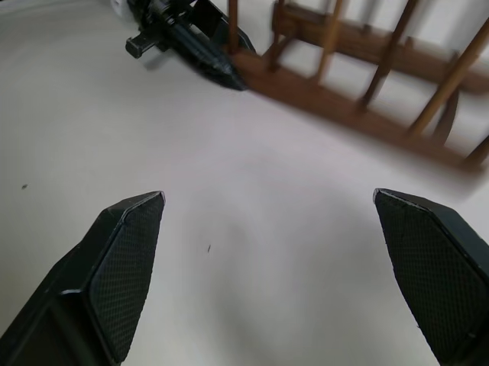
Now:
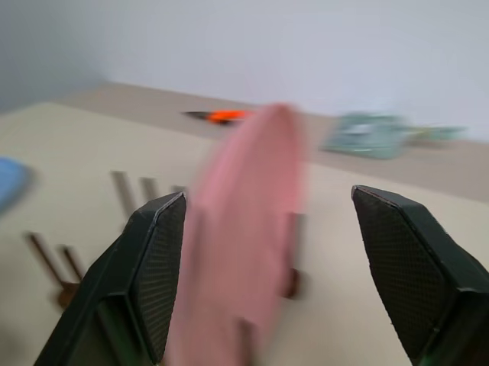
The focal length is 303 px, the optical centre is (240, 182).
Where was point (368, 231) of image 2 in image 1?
on the gripper
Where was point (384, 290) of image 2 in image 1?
on the gripper
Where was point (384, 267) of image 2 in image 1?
on the gripper
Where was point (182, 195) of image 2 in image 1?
on the gripper
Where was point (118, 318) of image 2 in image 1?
on the gripper
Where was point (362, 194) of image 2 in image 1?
on the gripper
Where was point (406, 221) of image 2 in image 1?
on the gripper
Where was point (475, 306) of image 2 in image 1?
on the gripper
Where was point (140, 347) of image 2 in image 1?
on the gripper
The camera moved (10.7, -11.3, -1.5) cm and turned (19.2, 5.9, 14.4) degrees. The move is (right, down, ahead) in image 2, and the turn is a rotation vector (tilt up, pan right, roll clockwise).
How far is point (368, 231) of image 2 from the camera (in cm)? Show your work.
Match in image 1: it moves with the camera, so can't triangulate
Depth ≈ 9.3 cm
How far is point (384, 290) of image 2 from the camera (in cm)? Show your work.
Match in image 1: it moves with the camera, so can't triangulate
Depth ≈ 8.2 cm
